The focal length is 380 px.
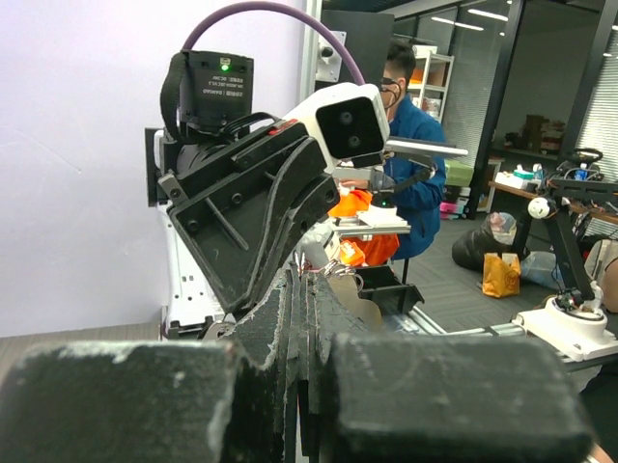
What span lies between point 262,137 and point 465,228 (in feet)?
15.775

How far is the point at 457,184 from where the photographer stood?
4.609 m

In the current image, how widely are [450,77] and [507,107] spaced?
2.770 feet

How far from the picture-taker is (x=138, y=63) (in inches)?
26.08

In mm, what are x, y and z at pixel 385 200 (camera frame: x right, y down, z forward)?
(300, -132, 1501)

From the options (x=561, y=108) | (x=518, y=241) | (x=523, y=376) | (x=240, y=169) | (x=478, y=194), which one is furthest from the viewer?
(x=478, y=194)

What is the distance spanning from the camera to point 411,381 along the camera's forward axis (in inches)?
1.27

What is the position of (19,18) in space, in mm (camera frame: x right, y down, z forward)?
(-455, -337, 589)

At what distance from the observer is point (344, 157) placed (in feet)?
0.886

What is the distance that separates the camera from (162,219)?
1.915 ft

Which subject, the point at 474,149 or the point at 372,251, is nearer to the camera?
the point at 372,251

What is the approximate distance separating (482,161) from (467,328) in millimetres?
2751

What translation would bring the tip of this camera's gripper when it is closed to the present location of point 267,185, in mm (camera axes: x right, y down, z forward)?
(-22, -47, 81)

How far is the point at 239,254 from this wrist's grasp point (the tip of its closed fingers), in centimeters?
5.4

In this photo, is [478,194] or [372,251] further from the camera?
[478,194]

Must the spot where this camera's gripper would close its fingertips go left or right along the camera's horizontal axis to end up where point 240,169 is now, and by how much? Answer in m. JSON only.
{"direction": "left", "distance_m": 0.038}

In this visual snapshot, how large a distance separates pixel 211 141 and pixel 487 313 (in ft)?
9.171

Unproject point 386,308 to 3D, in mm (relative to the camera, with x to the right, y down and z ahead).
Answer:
(176, 172, 871)

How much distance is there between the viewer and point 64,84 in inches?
25.01

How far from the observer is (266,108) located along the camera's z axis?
2.487ft

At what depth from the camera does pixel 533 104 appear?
4139 mm

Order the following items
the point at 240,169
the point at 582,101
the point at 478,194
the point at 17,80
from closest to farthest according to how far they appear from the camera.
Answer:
the point at 240,169 < the point at 17,80 < the point at 582,101 < the point at 478,194

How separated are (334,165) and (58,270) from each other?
0.688 metres

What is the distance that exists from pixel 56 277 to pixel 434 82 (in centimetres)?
503.1

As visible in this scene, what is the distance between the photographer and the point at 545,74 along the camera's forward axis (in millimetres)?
4026

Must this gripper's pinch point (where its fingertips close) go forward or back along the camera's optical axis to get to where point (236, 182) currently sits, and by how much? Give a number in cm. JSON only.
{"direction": "forward", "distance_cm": 7.1}

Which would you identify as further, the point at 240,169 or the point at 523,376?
the point at 240,169
